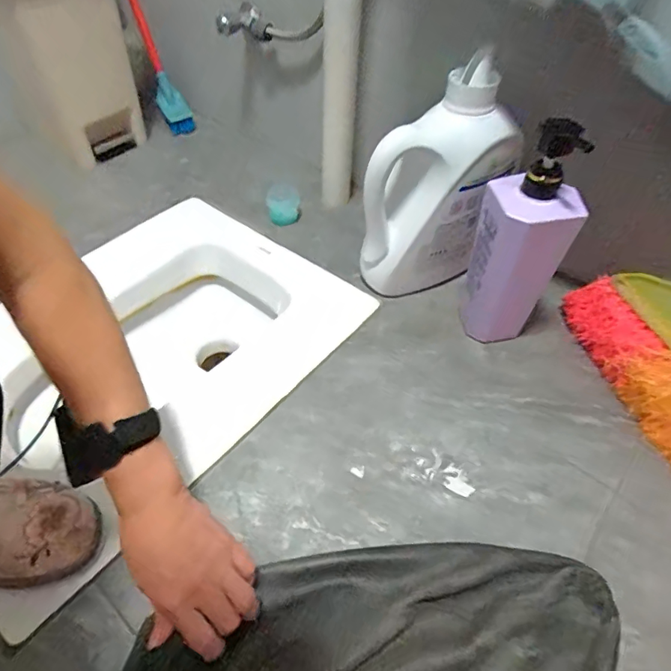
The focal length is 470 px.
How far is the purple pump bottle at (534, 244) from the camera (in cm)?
55.4
